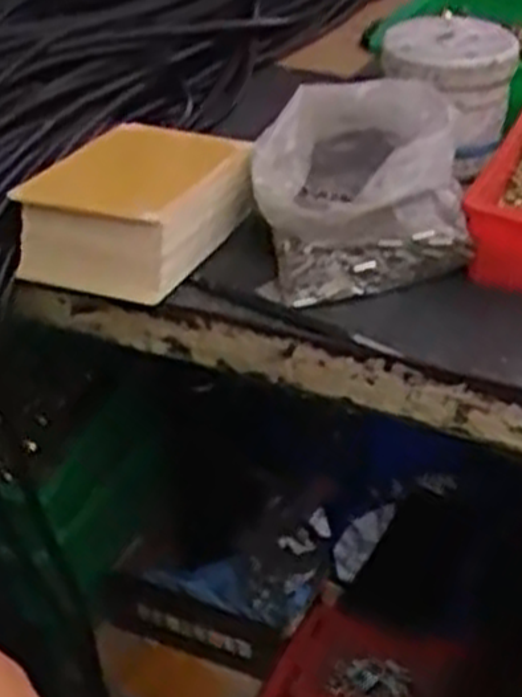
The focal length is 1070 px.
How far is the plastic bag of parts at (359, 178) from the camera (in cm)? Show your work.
Edges: (359, 82), (359, 297)
True span ≈ 14.2 cm
Apparent span = 297 - 82 = 215 px
Depth = focal length × true span / apparent span = 1070 × 14.2 / 215 = 70.7 cm
